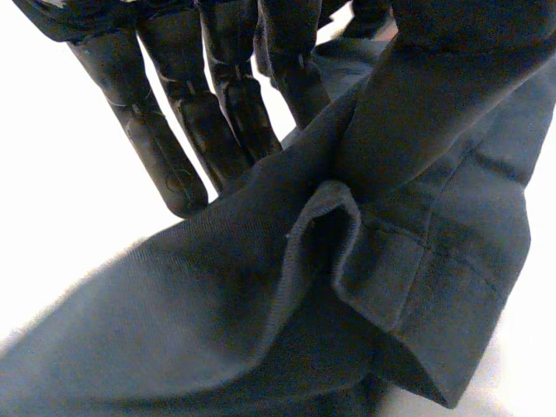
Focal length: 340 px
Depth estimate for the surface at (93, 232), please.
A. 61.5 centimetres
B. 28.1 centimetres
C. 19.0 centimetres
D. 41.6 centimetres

A

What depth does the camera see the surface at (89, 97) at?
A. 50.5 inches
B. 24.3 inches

B

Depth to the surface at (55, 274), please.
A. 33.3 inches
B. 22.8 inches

B

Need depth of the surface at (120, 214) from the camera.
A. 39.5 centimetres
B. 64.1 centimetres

B

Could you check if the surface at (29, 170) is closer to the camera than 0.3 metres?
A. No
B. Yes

A

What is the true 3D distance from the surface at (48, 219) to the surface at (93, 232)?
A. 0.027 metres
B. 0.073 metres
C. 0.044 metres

B

